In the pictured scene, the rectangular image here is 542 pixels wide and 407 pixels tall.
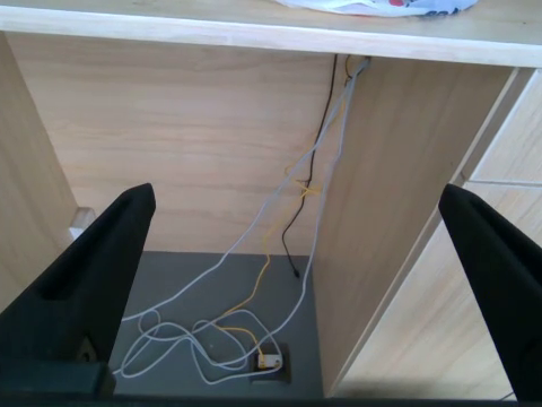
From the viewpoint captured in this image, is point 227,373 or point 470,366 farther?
point 227,373

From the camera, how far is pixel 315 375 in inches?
41.68

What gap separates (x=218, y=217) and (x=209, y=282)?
0.697 feet

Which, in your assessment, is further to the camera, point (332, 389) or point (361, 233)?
point (332, 389)

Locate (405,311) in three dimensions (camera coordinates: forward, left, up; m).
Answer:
(0.631, -0.225, -0.179)

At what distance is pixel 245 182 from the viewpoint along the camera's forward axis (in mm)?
1070

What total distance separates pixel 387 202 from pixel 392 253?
0.284 ft

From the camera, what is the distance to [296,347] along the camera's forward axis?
1.102 meters

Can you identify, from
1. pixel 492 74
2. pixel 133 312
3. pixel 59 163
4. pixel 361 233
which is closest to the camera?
pixel 492 74

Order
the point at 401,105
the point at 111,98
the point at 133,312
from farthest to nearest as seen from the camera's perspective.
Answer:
the point at 133,312
the point at 111,98
the point at 401,105

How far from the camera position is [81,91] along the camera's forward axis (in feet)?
2.879

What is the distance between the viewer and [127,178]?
3.462 feet

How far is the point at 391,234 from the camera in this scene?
61.8 centimetres

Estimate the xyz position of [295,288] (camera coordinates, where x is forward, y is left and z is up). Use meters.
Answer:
(1.213, -0.082, -0.273)

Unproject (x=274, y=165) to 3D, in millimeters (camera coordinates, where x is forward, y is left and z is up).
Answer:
(1024, -15, 96)

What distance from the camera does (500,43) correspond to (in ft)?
1.023

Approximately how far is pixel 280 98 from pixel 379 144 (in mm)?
296

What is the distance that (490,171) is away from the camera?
40.8 cm

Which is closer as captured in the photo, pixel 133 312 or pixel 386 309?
pixel 386 309

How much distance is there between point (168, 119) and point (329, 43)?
2.253 ft

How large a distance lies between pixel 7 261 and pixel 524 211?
94.2 cm

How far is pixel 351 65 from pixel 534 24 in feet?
1.562

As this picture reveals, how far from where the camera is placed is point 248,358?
1.073 metres
